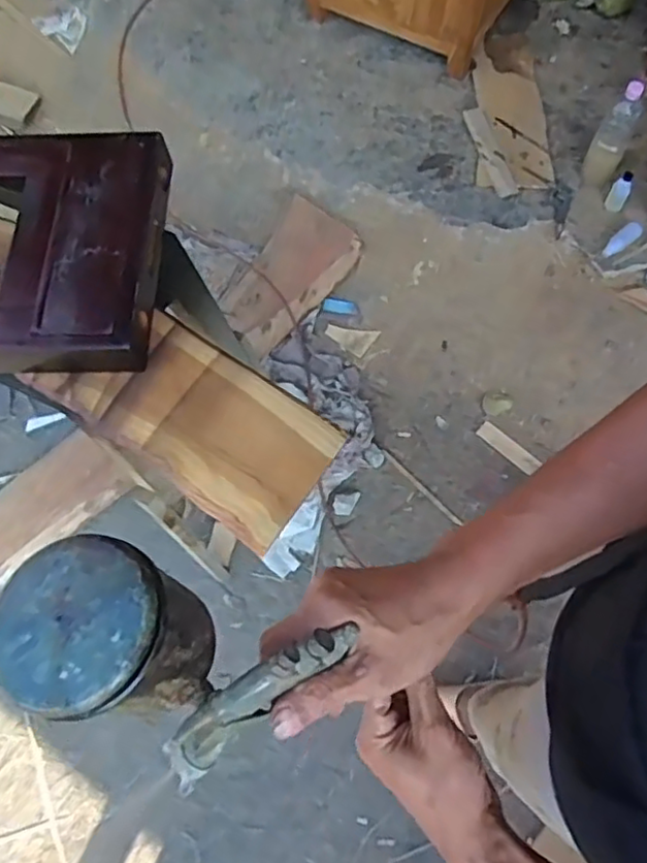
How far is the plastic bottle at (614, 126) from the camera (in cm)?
150.8
